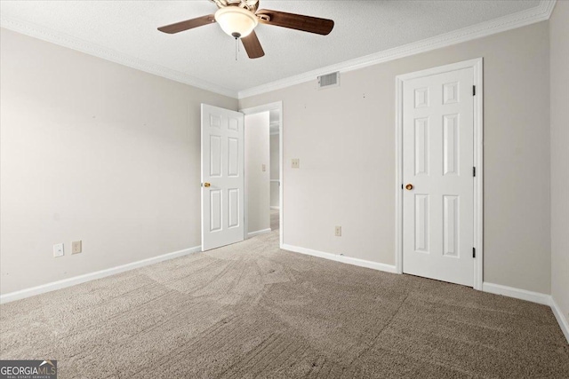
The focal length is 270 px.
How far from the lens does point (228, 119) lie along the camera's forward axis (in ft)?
13.6

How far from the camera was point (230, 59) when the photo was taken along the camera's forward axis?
126 inches

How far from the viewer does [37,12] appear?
2238 mm

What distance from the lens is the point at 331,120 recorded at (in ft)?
11.4

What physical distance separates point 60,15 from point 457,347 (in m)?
3.91

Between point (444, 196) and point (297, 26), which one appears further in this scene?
point (444, 196)

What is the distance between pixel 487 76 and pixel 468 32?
1.51ft

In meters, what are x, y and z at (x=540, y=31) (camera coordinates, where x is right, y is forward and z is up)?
(2.14, 2.26, 1.32)

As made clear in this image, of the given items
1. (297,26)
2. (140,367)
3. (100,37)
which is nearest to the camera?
(140,367)

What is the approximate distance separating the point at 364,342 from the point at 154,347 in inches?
53.2

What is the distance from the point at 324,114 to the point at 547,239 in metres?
2.53

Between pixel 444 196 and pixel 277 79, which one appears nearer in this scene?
pixel 444 196

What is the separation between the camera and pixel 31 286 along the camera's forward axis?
249cm

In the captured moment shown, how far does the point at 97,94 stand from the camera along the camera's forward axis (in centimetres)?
288

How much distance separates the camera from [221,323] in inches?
78.5

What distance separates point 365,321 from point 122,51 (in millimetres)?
3582

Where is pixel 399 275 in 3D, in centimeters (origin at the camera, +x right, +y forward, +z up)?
(125, 295, -94)

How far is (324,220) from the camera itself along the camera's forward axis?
11.7 ft

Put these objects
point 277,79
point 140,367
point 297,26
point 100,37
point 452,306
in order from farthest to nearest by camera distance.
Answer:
point 277,79 → point 100,37 → point 452,306 → point 297,26 → point 140,367

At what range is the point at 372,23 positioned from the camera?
2.44 meters

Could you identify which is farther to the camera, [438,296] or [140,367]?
[438,296]

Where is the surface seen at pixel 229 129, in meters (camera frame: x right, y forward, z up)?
(-0.85, 4.19, 0.94)

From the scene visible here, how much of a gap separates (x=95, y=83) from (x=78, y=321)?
232cm
